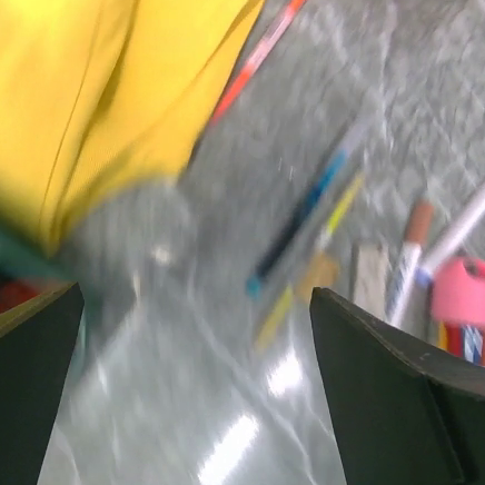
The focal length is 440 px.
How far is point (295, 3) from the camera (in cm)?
30.1
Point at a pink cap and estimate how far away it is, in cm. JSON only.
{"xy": [469, 294], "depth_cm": 26.6}
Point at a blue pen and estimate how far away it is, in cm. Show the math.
Position in the image: (353, 136)
Opposite edges: (249, 293), (365, 117)
Apparent size = sqrt((365 - 249)^2 + (293 - 117)^2) = 211 px
Real size: about 14.8 cm
Depth = focal length * real size / apparent size = 440 * 14.8 / 211 = 30.9 cm
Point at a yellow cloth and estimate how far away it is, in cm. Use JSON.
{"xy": [43, 91], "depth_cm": 25.4}
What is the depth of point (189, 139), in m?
0.279
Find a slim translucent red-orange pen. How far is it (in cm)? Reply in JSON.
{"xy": [284, 19], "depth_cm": 30.0}
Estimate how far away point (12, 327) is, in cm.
10.3
